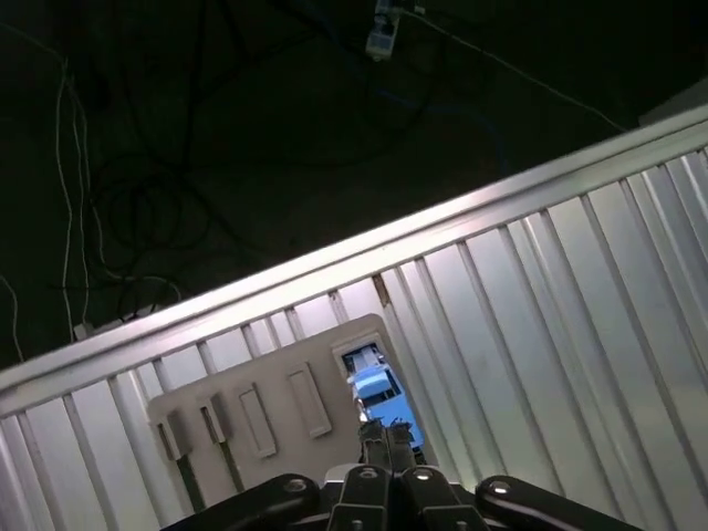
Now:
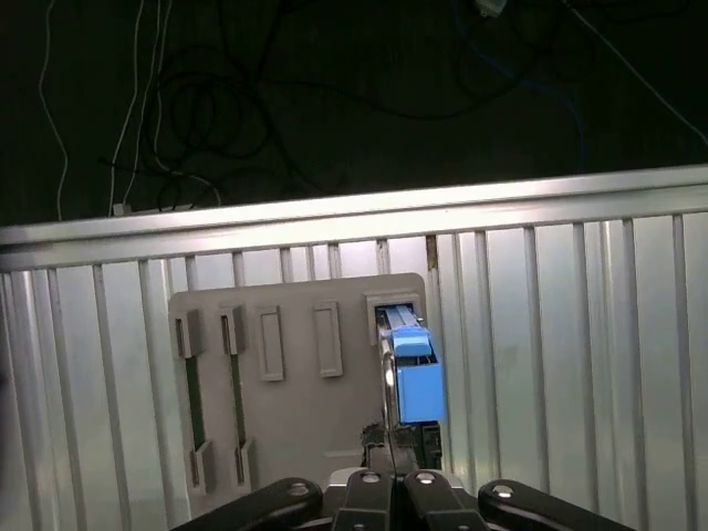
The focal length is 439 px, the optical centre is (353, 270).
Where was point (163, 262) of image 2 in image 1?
[131, 373]
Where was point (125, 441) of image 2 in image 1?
out of view
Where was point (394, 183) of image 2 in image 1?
[341, 229]
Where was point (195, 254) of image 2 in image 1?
[161, 357]
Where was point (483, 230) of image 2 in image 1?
[421, 256]
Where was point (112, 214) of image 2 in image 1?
[74, 338]
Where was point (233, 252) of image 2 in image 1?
[198, 343]
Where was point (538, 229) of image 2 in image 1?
[469, 241]
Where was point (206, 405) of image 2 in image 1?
[209, 501]
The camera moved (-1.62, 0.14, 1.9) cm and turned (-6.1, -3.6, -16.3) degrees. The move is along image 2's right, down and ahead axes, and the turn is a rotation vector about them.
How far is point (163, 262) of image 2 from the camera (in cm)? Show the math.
Same point in image 1: (131, 373)
Lens distortion: small
Without the rotation = (131, 373) rotated by (6.1, 3.6, 16.3) degrees = (154, 264)
Parallax in x = 154 - 163 = -9 px, too small to triangulate
Depth ≈ 36.2 cm
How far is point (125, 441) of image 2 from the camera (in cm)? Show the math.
Same point in image 1: out of view, so can't triangulate
Depth ≈ 37.0 cm
